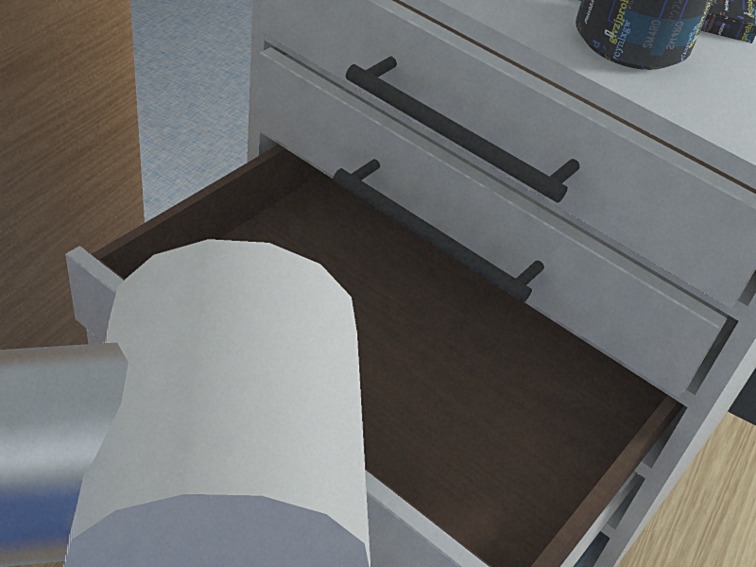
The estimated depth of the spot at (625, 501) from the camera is 759 mm.
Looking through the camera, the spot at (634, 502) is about 708 mm away.
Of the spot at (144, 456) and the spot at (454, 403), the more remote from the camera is the spot at (454, 403).
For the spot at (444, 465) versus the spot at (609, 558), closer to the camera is the spot at (444, 465).
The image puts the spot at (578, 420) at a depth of 697 mm.
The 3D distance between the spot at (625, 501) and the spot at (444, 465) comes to 190 mm.
